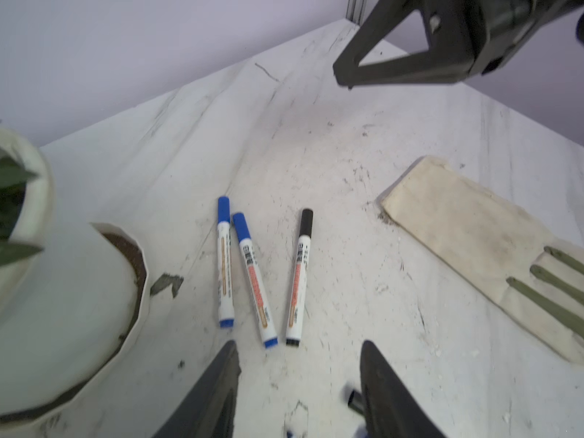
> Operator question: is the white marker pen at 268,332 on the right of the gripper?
no
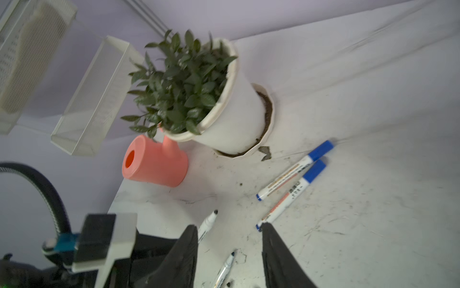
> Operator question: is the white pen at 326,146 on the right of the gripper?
yes
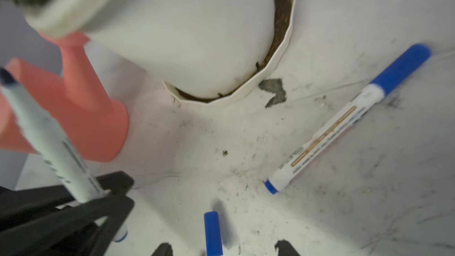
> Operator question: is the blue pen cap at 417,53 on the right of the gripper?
yes
